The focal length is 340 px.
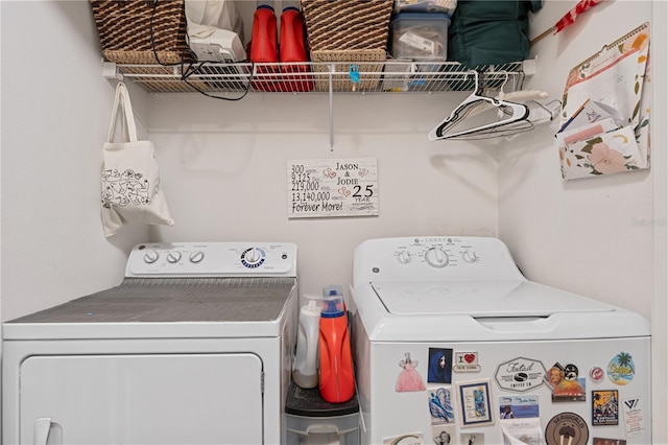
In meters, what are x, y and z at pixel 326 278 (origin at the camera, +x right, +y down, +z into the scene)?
(-0.04, 0.28, 1.71)

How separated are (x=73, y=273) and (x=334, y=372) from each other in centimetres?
92

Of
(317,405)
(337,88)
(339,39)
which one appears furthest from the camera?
(337,88)

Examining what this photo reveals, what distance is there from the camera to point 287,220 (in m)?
1.70

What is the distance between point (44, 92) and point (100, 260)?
598 mm

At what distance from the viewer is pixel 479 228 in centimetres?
174

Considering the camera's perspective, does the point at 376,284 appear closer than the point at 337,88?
Yes

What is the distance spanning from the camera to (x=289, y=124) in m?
1.70

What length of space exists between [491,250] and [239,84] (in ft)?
4.45

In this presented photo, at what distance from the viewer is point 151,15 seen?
1276mm

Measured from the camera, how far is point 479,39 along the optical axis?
4.50 feet

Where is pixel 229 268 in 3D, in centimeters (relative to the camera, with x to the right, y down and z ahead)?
(-44, 19, 144)

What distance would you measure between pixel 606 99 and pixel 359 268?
39.5 inches

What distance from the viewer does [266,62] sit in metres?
1.39

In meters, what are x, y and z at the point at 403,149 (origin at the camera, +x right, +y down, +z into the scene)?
(0.35, -0.36, 1.71)

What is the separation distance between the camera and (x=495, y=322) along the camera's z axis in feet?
2.92

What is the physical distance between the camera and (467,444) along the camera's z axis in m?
0.82

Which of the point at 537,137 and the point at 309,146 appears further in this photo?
the point at 309,146

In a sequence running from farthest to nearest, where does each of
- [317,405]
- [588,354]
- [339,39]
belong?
1. [339,39]
2. [317,405]
3. [588,354]

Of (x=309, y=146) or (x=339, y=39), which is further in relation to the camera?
(x=309, y=146)

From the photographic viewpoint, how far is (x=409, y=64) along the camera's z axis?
4.56 ft

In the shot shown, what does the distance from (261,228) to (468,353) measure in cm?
114

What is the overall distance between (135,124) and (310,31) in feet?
2.62
